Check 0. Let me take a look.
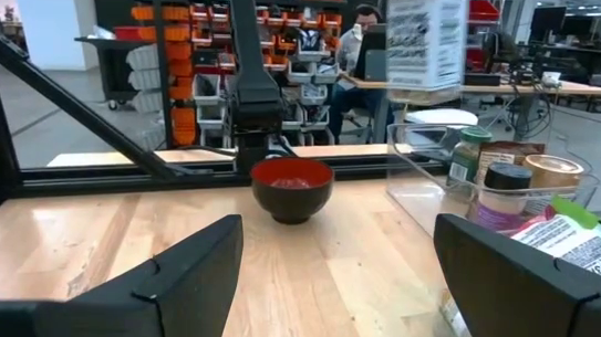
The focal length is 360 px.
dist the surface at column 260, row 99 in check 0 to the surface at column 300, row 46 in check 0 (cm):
167
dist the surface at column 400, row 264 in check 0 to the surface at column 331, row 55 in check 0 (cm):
195
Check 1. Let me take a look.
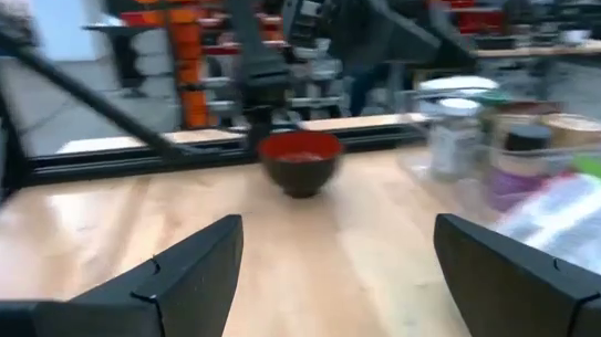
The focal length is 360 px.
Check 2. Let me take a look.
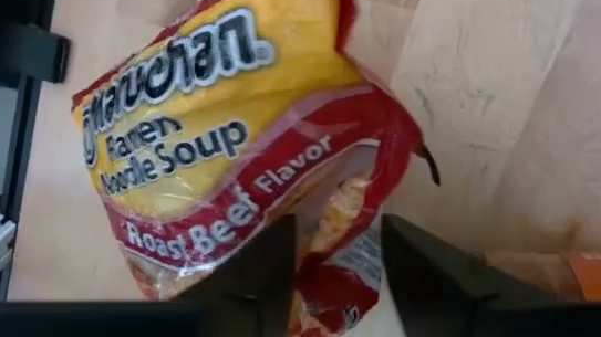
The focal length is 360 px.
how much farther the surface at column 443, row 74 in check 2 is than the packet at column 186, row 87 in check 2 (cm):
4
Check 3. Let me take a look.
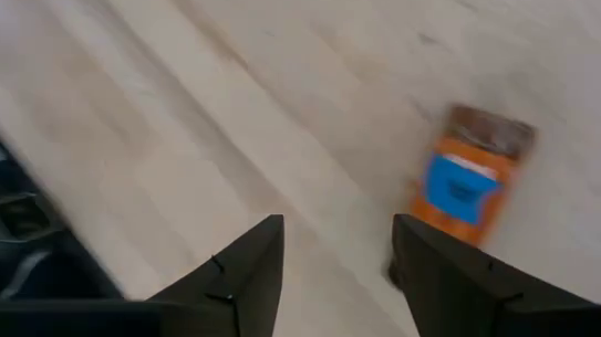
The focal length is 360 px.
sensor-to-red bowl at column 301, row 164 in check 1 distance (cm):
43
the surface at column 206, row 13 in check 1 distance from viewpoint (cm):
211
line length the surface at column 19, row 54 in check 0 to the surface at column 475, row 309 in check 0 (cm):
58
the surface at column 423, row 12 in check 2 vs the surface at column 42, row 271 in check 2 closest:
surface at column 423, row 12 in check 2
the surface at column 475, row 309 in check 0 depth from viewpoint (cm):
9
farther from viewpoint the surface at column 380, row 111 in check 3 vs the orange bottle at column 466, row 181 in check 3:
surface at column 380, row 111 in check 3
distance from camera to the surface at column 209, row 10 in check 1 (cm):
210
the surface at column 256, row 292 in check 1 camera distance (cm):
33
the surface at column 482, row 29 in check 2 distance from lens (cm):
12
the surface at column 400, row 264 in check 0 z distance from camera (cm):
42
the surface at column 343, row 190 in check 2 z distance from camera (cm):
9
